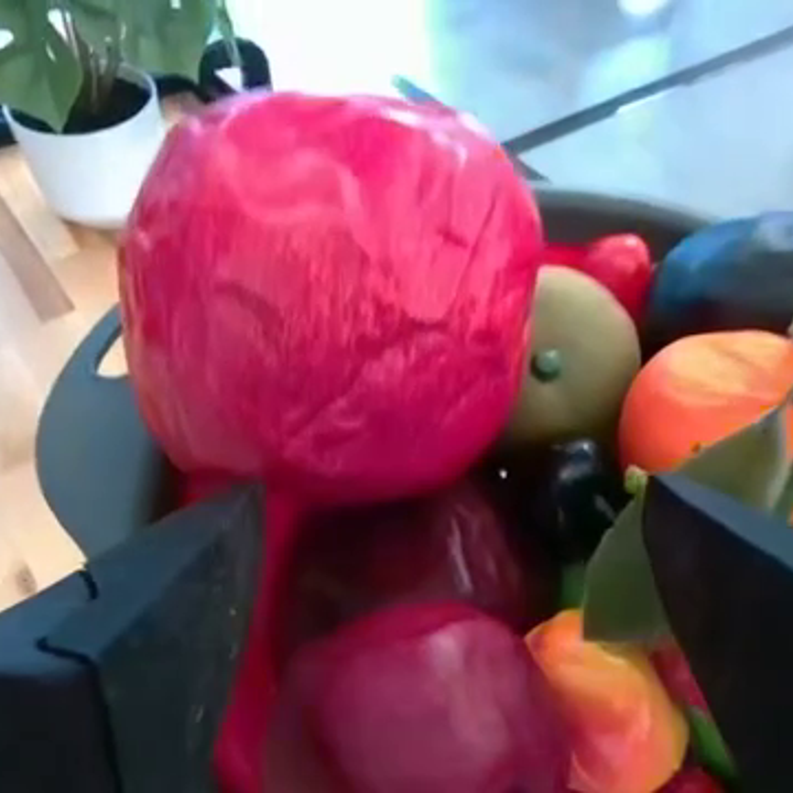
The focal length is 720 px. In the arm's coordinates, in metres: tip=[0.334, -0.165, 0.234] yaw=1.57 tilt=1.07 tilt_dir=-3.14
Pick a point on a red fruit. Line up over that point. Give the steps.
Red fruit: at (415, 714)
Where the gripper would land: (459, 611)
Gap right in the image ≈ -0.009 m
Gap up in the image ≈ -0.028 m
Image right, in the arm's axes = (cos(yaw), sin(yaw)) = (cos(1.57), sin(1.57)) = (0.001, 1.000)
Image up, in the arm's axes = (-sin(yaw), cos(yaw)) = (-1.000, 0.001)
Move = gap right · image right + gap up · image up = -0.009 · (0.001, 1.000) + (-0.028) · (-1.000, 0.001) = (0.028, -0.009) m
New position = tip + move = (0.334, -0.165) + (0.028, -0.009) = (0.362, -0.174) m
Length of the move = √(0.028² + (-0.009)²) = 0.029 m
Lined up before moving (within 0.02 m)? 0.029 ≥ 0.02, so no
